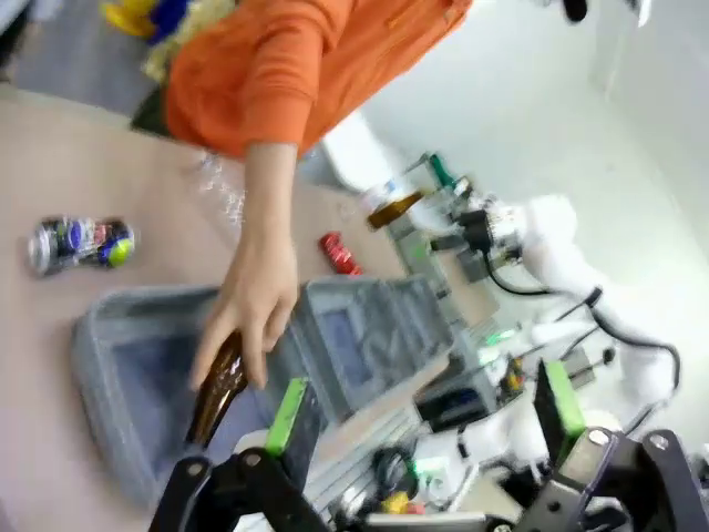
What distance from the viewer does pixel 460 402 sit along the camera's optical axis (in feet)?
7.874

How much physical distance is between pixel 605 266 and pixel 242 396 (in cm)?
323.3

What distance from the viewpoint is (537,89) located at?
291.8 cm

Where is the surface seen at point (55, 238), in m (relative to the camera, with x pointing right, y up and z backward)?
(-0.305, 0.034, -0.328)

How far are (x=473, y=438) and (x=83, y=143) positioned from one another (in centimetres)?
105.2

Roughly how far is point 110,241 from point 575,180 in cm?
343.3

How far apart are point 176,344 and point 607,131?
3585 millimetres

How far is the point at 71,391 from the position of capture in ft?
1.056

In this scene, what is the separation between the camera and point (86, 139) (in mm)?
466

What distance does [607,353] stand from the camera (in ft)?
6.487

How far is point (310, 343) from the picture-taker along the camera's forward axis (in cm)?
58.0

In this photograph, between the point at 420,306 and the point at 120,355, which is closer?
the point at 120,355

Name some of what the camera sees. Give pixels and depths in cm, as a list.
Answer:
- dark can (81, 243): 36.6 cm

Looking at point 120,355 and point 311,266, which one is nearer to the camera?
point 120,355

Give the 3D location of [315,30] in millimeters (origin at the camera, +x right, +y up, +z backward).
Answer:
(-57, 342, -496)

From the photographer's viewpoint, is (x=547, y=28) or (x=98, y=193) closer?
(x=98, y=193)

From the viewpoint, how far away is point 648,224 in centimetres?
265.1

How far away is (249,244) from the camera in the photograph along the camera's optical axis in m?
0.400
